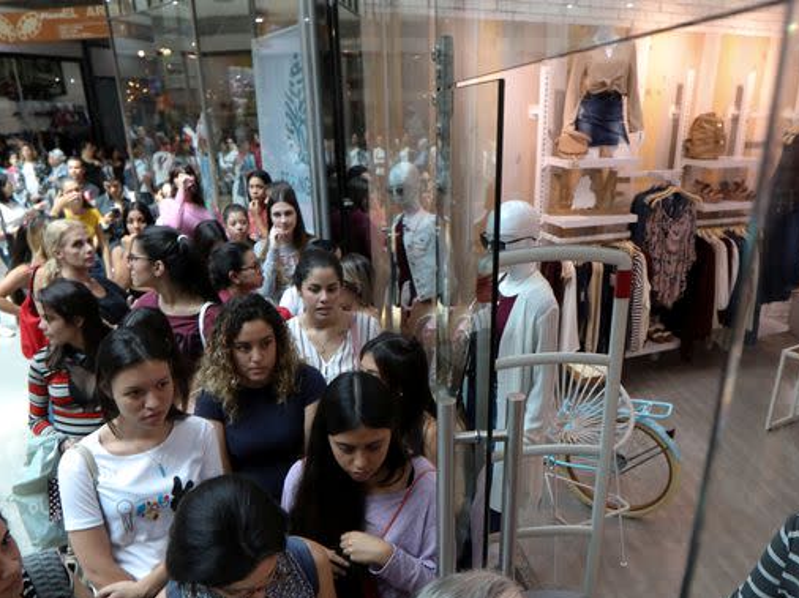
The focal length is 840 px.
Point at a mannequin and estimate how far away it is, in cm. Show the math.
Location: (523, 336)
Edges: (523, 204), (523, 497)
Span in the image = 497 − 204 = 293 px
Real span ≈ 131.0 cm
Depth = focal length × real span ÷ span in the image = 840 × 131.0 ÷ 293 = 375.6 cm
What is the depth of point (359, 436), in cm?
288.9
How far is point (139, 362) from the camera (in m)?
3.146
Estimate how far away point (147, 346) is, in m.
3.165
